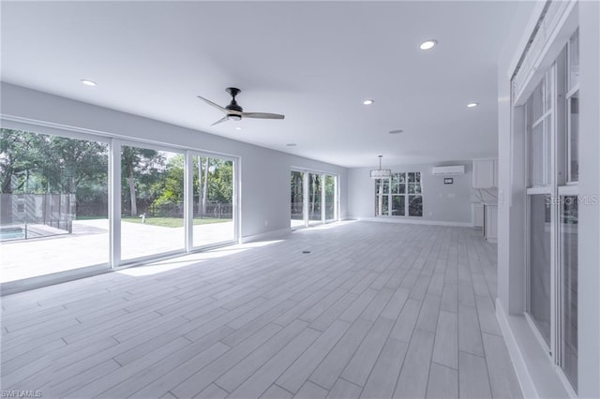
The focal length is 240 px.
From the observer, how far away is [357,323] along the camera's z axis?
2.22 m

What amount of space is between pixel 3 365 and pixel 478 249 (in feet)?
23.2

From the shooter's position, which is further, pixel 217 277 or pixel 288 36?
pixel 217 277

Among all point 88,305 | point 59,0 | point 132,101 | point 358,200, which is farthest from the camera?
point 358,200

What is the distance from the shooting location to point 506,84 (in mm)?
2037

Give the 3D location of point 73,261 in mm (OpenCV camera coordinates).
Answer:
(-3449, 950, 3586)

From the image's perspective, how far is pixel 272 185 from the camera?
697 cm

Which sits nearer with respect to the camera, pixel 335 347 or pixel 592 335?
pixel 592 335

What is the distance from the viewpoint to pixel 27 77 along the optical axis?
2.68 metres

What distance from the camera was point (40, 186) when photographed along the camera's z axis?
130 inches

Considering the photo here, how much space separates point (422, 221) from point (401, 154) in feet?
12.4

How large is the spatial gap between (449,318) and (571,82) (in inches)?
81.6

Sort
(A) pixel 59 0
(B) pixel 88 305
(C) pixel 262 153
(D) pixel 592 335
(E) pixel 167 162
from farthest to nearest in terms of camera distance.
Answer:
1. (C) pixel 262 153
2. (E) pixel 167 162
3. (B) pixel 88 305
4. (A) pixel 59 0
5. (D) pixel 592 335

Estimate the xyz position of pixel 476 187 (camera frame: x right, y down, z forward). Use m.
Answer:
(6.05, -0.40, 8.05)

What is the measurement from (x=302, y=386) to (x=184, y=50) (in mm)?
2886

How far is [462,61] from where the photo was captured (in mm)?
2352

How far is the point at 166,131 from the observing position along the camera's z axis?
4.43m

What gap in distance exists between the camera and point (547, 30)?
4.10 feet

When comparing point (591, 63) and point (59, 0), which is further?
point (59, 0)

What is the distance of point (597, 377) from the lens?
2.50 ft

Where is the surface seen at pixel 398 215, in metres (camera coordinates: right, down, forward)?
(4.44, 0.74, 10.57)

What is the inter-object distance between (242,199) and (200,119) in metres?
2.32

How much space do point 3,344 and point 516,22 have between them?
478cm
